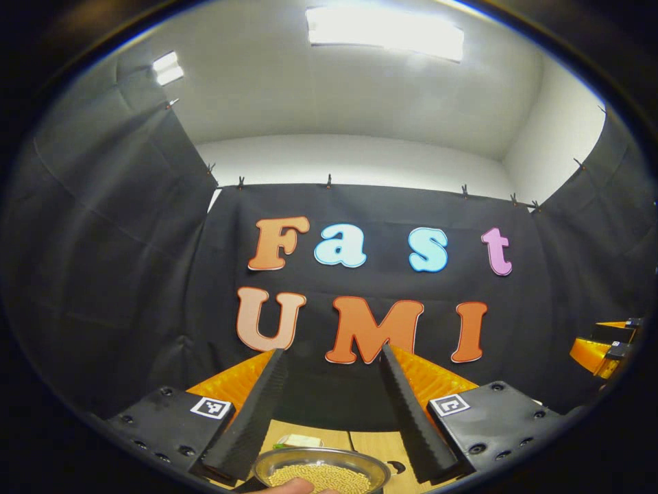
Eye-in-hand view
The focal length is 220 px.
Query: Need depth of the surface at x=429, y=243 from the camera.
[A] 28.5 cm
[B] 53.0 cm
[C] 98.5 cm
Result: C
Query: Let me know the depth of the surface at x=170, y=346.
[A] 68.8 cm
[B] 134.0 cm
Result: A
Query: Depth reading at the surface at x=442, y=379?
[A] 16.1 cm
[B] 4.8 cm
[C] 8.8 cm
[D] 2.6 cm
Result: C
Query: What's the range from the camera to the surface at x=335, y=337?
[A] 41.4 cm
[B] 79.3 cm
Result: B
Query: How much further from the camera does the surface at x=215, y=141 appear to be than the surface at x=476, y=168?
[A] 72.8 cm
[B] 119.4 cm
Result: A
